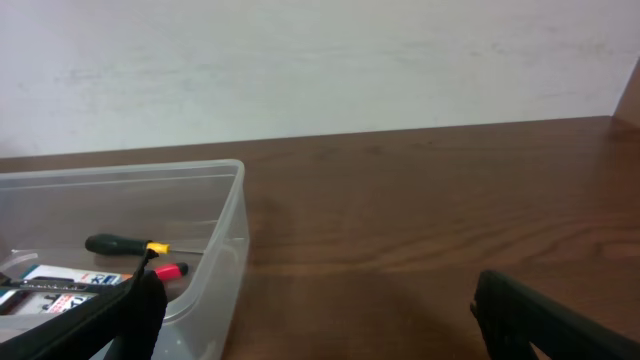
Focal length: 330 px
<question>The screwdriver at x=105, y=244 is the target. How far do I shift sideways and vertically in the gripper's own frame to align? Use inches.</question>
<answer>9.3 in to the left and 5.6 in down</answer>
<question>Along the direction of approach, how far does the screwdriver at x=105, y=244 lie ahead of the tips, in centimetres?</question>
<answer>22.1 cm</answer>
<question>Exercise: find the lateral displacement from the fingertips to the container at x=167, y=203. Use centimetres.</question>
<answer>16.3 cm to the left</answer>
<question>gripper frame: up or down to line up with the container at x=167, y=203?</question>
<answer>down</answer>
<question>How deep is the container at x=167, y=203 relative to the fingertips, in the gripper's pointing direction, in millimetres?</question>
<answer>234 mm</answer>
